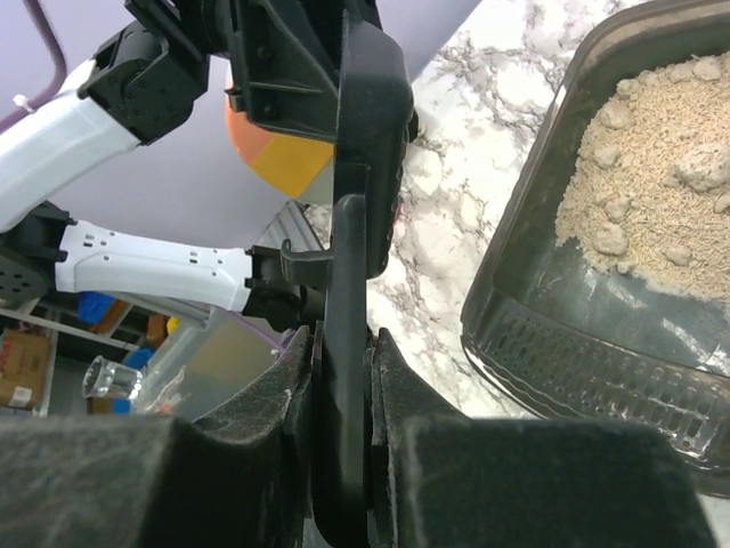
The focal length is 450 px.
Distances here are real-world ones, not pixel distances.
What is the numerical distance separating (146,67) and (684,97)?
443mm

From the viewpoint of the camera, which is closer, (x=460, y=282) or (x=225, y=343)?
(x=460, y=282)

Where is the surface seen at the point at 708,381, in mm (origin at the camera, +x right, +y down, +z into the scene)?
(211, 65, 274)

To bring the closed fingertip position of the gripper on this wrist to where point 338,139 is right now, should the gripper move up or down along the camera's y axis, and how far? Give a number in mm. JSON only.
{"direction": "up", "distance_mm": 68}

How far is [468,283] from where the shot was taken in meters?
0.508

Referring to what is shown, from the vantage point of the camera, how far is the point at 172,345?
93.0 cm

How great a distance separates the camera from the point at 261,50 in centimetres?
23.6

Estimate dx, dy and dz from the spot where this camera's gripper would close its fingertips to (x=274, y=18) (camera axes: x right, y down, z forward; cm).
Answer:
(-4.0, -14.5, 6.6)

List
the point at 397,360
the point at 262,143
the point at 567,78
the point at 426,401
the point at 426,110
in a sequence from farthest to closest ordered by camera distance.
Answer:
the point at 426,110
the point at 262,143
the point at 567,78
the point at 397,360
the point at 426,401

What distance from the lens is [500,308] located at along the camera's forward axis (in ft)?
1.254

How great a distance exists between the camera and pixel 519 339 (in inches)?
14.30

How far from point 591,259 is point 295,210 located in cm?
54.0

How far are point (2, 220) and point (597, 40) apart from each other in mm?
537

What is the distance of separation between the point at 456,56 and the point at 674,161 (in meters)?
0.404

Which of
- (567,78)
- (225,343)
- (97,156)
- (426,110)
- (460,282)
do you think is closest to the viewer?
(97,156)

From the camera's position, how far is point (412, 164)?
2.137 feet

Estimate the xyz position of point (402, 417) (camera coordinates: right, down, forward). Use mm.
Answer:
(6, 24, 75)

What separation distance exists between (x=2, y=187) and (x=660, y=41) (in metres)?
0.574

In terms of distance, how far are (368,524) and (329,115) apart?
0.621ft

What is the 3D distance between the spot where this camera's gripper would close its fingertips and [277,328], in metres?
0.439

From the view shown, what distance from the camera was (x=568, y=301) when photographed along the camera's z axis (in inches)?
16.51

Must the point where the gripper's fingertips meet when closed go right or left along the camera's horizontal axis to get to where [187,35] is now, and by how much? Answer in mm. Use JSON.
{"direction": "left", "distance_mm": 120}

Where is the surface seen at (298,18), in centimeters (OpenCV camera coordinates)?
(-3.4, -12.5, 21.5)

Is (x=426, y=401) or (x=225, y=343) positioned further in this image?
(x=225, y=343)

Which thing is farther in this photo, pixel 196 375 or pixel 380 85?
pixel 196 375

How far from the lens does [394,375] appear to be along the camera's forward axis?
99mm

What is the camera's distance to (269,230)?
2.819 ft
